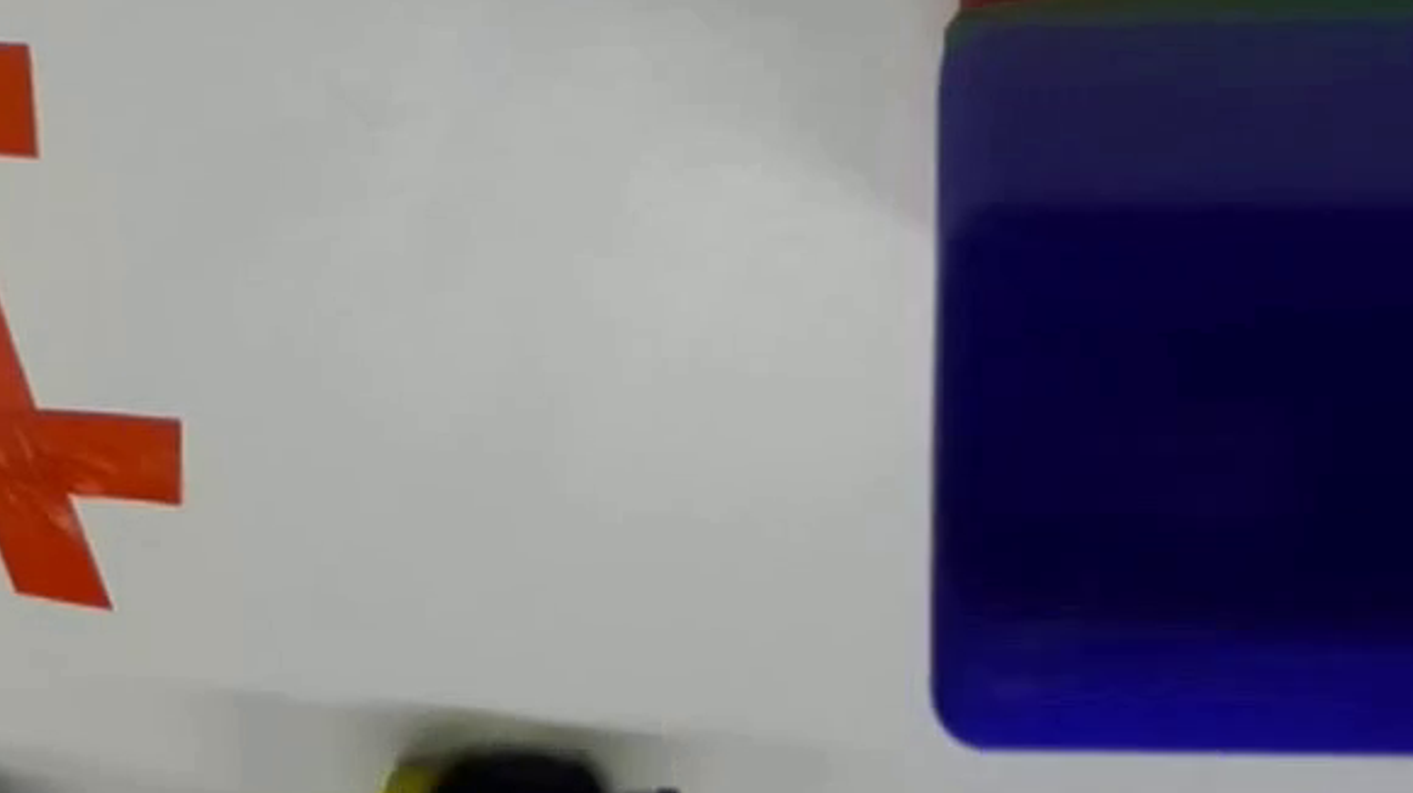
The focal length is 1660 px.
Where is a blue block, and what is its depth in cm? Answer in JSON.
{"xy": [1307, 251], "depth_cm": 11.5}
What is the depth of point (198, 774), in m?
0.36
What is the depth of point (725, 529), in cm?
30.9
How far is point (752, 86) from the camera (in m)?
0.26
